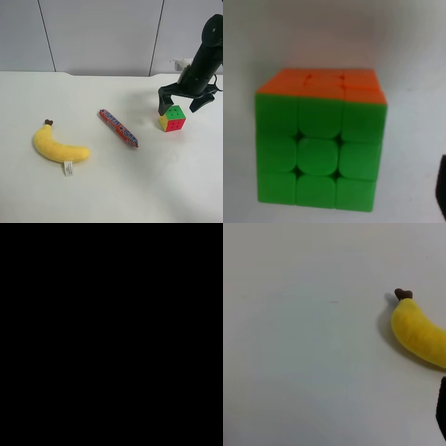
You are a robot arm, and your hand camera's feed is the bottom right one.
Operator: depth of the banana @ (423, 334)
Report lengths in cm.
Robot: around 37.6 centimetres
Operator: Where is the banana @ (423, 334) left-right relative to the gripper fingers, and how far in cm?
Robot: right by 14.5 centimetres
